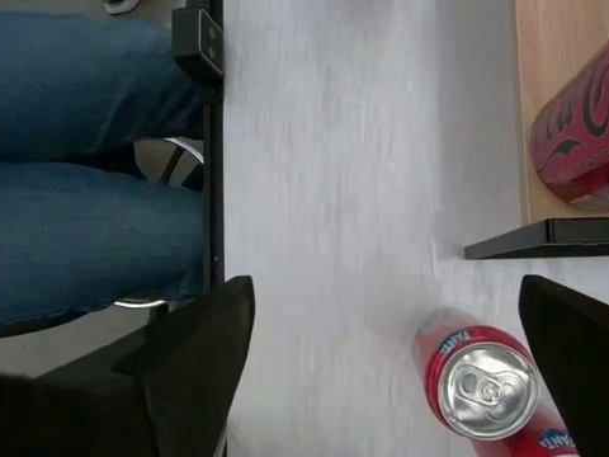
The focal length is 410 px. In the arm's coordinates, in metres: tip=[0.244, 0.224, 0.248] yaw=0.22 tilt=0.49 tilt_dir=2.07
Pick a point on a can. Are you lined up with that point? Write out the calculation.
Can: at (476, 368)
Going straight down, the gripper lands at: (405, 283)
Offset right in the image ≈ 0.040 m
Offset up in the image ≈ -0.045 m
Image right, in the arm's axes = (cos(yaw), sin(yaw)) = (cos(0.22), sin(0.22)) = (0.976, 0.218)
Image up, in the arm's axes = (-sin(yaw), cos(yaw)) = (-0.218, 0.976)
Move = offset right · image right + offset up · image up = 0.040 · (0.976, 0.218) + (-0.045) · (-0.218, 0.976) = (0.049, -0.035) m
Goal = tip + move = (0.244, 0.224) + (0.049, -0.035) = (0.293, 0.189) m
Length of the move = √(0.049² + (-0.035)²) = 0.060 m
Lined up (within 0.02 m)? 0.060 ≥ 0.02, so no
